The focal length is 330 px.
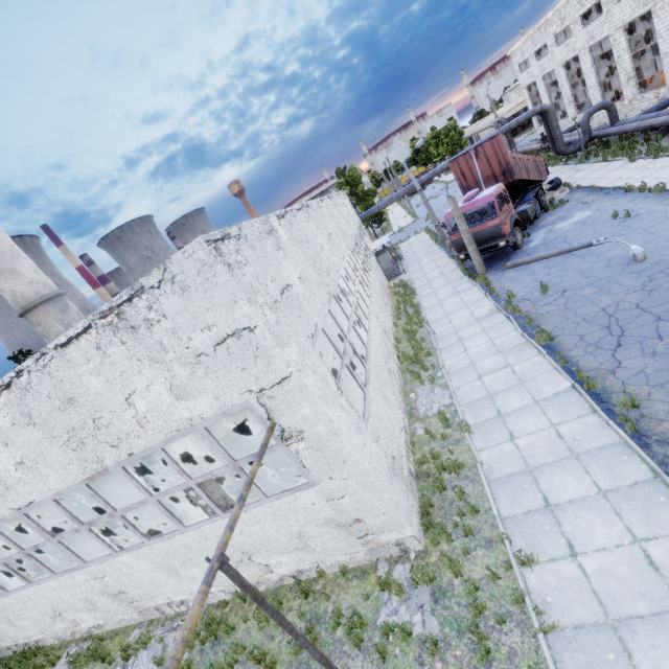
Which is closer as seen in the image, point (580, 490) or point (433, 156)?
point (580, 490)

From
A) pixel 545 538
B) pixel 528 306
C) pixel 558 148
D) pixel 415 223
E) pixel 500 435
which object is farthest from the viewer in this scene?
pixel 415 223

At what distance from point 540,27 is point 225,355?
155 feet

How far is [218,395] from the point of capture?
253 inches

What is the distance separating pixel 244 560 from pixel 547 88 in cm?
5152

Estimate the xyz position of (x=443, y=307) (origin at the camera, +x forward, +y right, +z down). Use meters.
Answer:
(17.70, 5.78, -1.41)

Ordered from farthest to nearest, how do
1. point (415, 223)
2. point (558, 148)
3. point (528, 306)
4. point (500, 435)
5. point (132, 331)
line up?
point (415, 223) → point (558, 148) → point (528, 306) → point (500, 435) → point (132, 331)

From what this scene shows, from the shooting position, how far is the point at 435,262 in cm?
2500

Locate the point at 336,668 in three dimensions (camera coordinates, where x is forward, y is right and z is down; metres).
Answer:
(5.07, 0.02, 5.07)

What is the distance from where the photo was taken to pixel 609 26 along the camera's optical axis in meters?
26.1

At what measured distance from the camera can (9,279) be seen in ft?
68.9

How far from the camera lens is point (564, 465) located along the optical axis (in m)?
7.48

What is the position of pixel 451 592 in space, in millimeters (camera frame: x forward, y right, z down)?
(6625, 2308, 5103)

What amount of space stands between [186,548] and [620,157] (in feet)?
105

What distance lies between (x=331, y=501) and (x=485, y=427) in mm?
5048

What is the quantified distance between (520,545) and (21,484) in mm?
11537

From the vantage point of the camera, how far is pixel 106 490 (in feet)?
52.4

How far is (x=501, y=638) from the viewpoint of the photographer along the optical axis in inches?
223

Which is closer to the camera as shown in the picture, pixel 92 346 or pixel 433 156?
pixel 92 346

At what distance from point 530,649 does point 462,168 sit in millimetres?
21393

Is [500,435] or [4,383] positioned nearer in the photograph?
[4,383]

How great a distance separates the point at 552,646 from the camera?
5258 mm

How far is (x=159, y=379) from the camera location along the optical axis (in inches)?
253
